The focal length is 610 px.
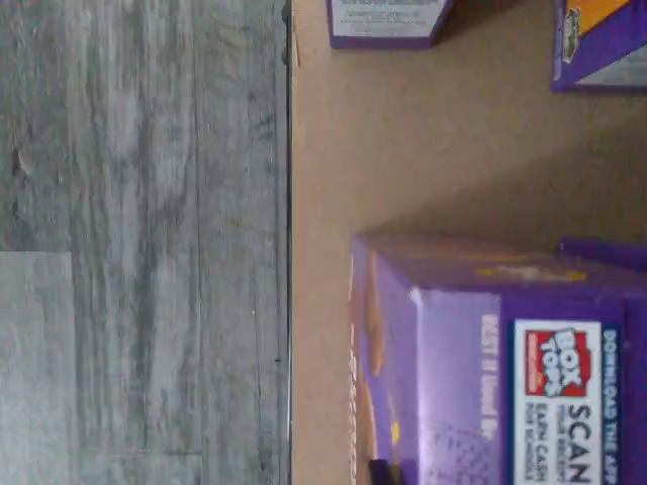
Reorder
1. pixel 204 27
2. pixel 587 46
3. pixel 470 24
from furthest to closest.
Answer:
pixel 204 27
pixel 470 24
pixel 587 46

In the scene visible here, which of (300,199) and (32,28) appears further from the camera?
(32,28)

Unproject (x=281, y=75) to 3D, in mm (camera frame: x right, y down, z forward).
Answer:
(-30, -105, 359)

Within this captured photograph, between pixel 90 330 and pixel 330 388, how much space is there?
16.3cm

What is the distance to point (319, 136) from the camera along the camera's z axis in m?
0.293

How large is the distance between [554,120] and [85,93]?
262mm

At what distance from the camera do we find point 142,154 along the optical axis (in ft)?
1.194

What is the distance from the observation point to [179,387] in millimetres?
375

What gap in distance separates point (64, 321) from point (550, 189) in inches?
11.32

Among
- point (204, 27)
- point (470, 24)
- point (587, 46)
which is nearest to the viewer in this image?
point (587, 46)

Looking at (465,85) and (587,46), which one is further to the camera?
(465,85)

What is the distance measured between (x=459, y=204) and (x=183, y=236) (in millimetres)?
169

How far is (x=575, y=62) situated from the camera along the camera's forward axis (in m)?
0.257

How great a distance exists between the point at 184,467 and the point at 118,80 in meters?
0.237

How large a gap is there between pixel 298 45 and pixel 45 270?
207 millimetres

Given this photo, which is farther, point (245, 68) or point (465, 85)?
point (245, 68)

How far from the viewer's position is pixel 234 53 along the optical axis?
1.176 feet

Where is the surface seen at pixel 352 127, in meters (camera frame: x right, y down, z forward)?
(0.010, -0.060, 0.292)

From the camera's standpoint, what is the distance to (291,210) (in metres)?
0.299

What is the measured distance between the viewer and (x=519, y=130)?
289 mm

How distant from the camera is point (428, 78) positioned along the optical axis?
28.9 cm

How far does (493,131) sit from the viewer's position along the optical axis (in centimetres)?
28.9

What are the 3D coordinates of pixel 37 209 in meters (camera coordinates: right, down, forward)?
(-0.176, -0.026, 0.367)
